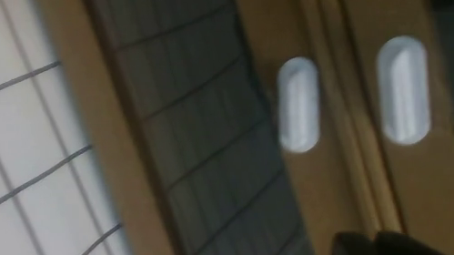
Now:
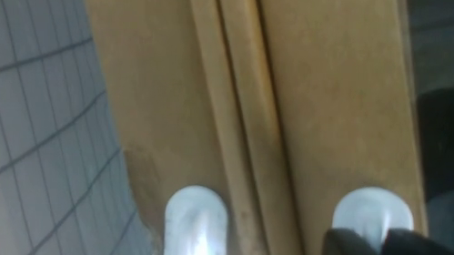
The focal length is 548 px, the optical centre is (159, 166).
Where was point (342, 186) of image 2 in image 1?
[378, 42]
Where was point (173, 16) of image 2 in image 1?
out of view
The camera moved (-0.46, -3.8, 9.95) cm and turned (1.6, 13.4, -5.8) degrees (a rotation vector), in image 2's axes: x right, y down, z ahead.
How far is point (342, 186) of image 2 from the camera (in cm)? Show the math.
In image 1: (378, 42)
Lens distortion: small
With the camera's turn undone = (378, 42) rotated by (-1.6, -13.4, 5.8) degrees = (249, 80)
Shift in y = 80 − 186 = -106 px
Pixels from centre = 80 − 166 = -86 px
Depth = (focal length × move down − pixels from centre × move ahead) ÷ shift = (548 × (-3.8) − (-86) × 9.95) ÷ (-106) = (-2082.4 − (-855.7)) ÷ (-106) = -1226.7 ÷ (-106) = 11.6 cm
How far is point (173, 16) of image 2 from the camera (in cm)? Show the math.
In image 1: out of view, so can't triangulate
Depth ≈ 12.0 cm
